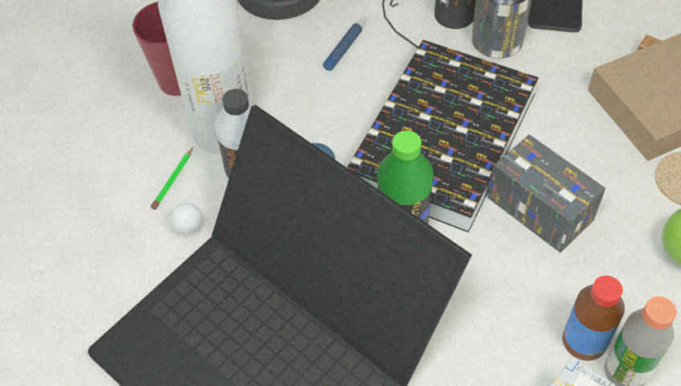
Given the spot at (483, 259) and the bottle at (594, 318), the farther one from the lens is the spot at (483, 259).
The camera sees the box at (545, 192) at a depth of 1060 mm.
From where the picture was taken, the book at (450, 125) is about 1168 mm away.
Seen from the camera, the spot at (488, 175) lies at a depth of 1122 mm.
